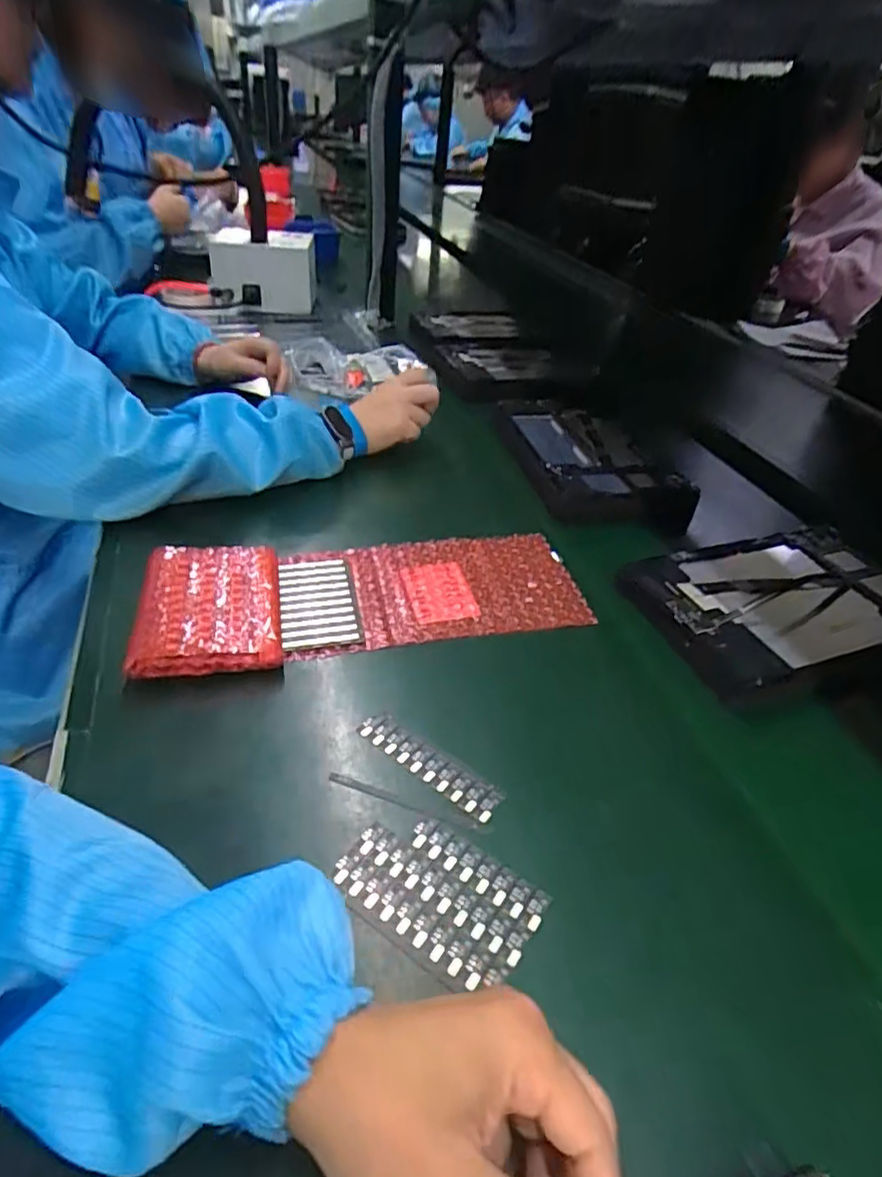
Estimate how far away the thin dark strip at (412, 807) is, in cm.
36.3
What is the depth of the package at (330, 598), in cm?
49.3
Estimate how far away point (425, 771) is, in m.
0.381
